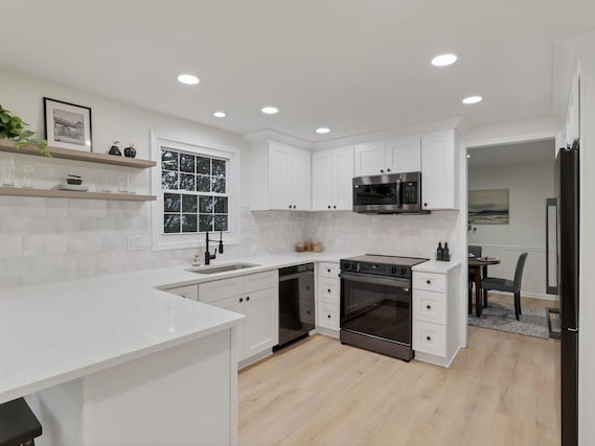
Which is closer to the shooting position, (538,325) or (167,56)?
(167,56)

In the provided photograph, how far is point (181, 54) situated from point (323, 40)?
2.85 ft

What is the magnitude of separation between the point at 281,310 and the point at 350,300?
76 cm

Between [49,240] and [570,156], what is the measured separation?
3398mm

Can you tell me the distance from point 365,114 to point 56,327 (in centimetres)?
285

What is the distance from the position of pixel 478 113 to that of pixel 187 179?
2.92m

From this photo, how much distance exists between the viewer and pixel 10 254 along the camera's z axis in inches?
90.1

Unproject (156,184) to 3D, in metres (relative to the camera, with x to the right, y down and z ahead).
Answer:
(-1.30, -0.36, 3.11)

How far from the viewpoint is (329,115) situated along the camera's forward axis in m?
3.23

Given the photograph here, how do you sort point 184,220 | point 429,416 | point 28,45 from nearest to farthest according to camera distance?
point 28,45 < point 429,416 < point 184,220

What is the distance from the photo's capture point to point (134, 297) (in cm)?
196

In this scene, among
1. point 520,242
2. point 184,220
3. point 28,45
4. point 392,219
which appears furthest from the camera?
point 520,242

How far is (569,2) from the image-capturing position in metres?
1.55

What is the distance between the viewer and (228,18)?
169 cm

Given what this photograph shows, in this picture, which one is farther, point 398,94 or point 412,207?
point 412,207

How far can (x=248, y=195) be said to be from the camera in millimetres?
4005

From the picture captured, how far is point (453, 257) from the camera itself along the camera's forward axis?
370cm

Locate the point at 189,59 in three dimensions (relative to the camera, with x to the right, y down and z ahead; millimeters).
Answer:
(-672, -1025, 2103)

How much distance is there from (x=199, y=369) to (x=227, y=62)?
1806 millimetres

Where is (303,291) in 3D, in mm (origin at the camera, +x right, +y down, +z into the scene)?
(71, 775, 3775)

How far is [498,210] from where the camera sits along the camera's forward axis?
6.16 meters

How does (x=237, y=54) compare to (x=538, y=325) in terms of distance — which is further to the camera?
(x=538, y=325)

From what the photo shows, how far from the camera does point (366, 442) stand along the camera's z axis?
208 cm
